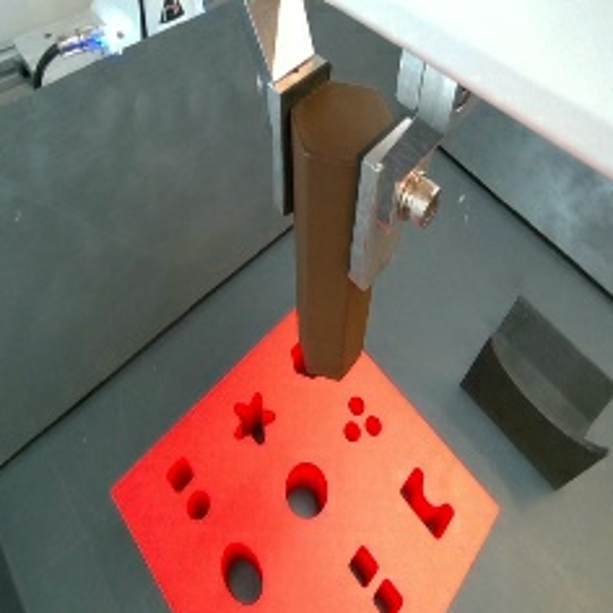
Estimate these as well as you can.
(1) Say how far the surface at (453, 1) is from the peg seen at (331, 232). (in mm) Reply in plain English.
Solution: Estimated: 76 mm.
(2) Please report the distance between the lens and the peg seen at (331, 232). (in mm) Reply in plain English.
Solution: About 141 mm from the camera.
(3) Tell me the distance from the viewpoint to the surface at (453, 1). (in mm) Reply in plain English.
Solution: Close to 70 mm.
(4) Estimate depth: the surface at (107, 268). (in mm) Reply in plain English.
Solution: It's about 398 mm away.
(5) How far is the surface at (349, 107) located from the surface at (151, 107) (mm)? Reply in plain English.
Solution: Around 338 mm, point to point.
(6) Depth to the surface at (216, 390), please. (in mm) Reply in plain English.
Solution: The depth is 365 mm.
(7) Please report the distance between the lens and the surface at (341, 89). (in mm) Reply in plain English.
Solution: 144 mm, roughly.
